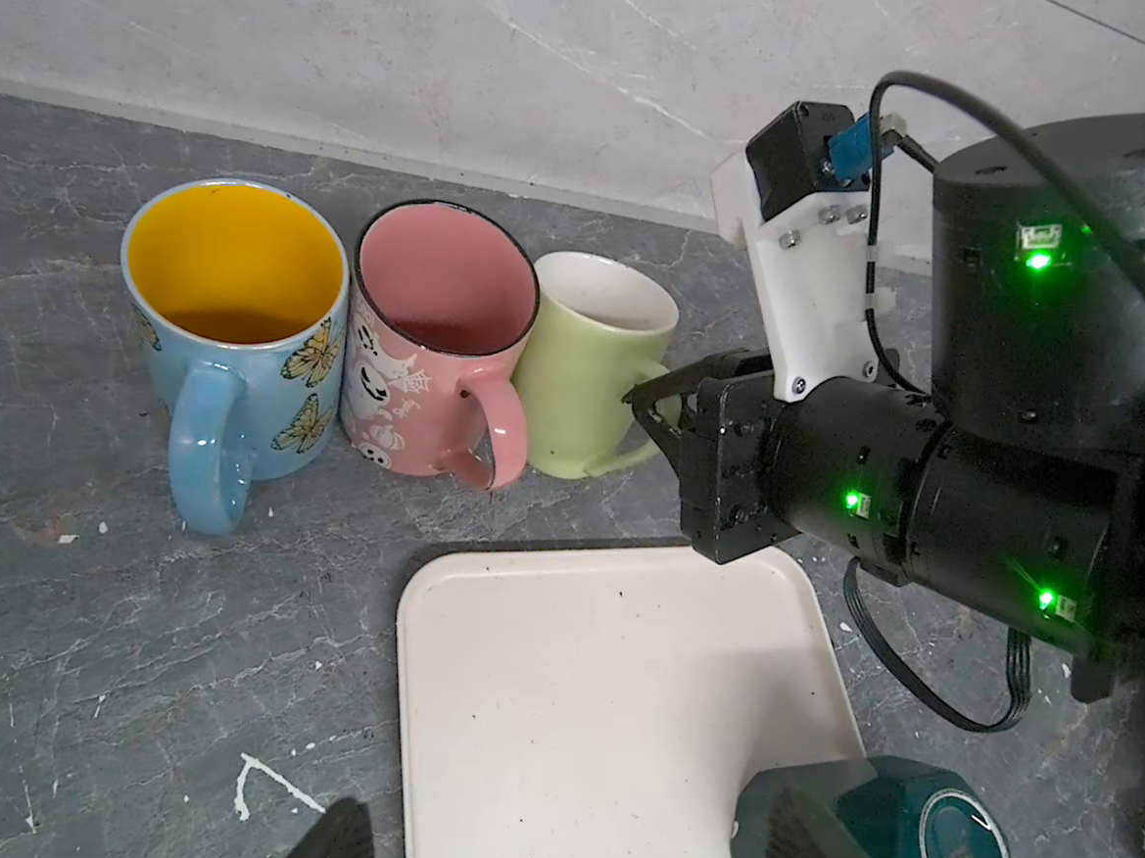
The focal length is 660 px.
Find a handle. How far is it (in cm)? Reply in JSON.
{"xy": [205, 466], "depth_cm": 25.5}
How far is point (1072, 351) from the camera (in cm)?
14.8
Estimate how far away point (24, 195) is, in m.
0.375
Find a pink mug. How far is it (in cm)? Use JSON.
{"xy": [447, 275], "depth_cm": 34.8}
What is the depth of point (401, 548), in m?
0.361
